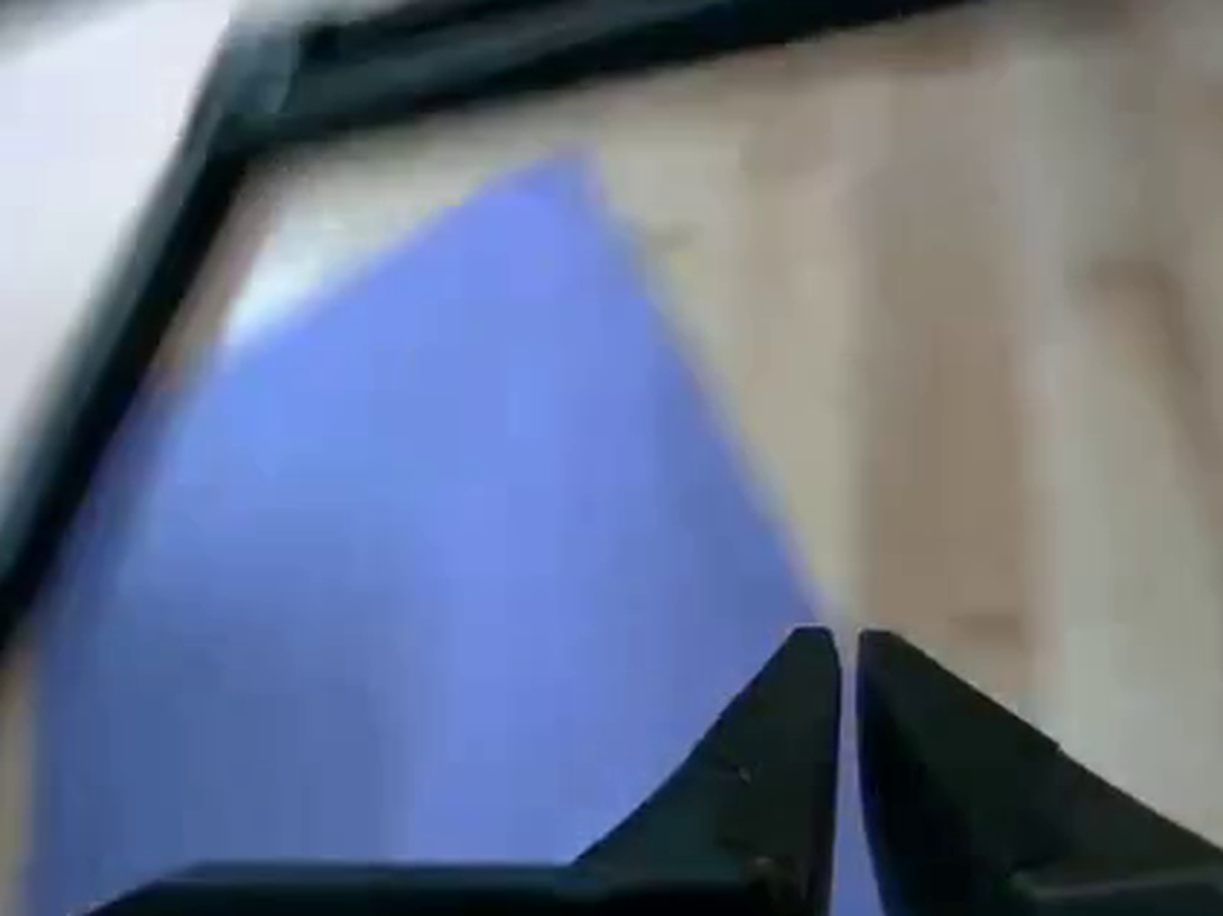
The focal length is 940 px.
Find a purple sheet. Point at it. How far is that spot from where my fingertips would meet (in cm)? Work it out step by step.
Where the fingertips would meet: at (834, 669), depth ≈ 11.0 cm
Purple sheet: at (433, 595), depth ≈ 25.2 cm
Forward = object depth - fingertip depth = 25.2 - 11.0 = 14.2 cm
Right of the fingertips ≈ -9.4 cm
Down from the fingertips ≈ 0.5 cm
Total distance = sqrt(forward^2 + right^2 + down^2) = sqrt(14.2^2 + (-9.4)^2 + 0.5^2) = 17.0 cm
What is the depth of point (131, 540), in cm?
29.0
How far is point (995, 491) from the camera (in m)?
0.23
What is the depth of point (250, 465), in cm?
29.3
